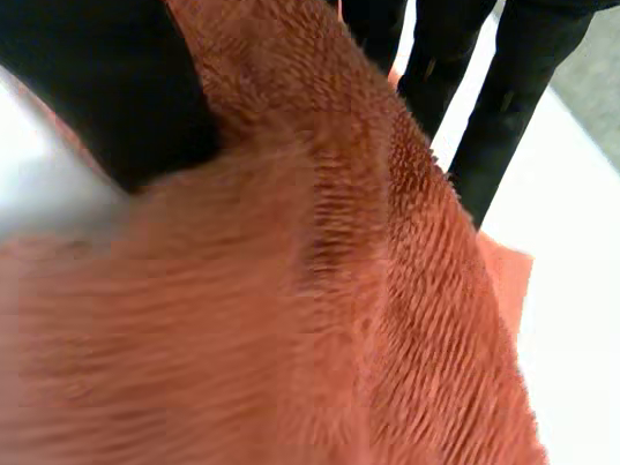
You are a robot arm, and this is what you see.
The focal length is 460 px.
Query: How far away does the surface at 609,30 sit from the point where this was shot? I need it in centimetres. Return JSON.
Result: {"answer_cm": 52.2}
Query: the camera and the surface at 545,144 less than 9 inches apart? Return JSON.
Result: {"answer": false}
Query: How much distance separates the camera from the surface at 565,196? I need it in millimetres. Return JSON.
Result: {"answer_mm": 439}
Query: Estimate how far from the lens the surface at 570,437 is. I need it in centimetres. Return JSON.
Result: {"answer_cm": 31.7}
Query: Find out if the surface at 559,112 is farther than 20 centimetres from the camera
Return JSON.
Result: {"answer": true}
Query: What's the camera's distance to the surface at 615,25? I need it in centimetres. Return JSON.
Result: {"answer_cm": 51.7}
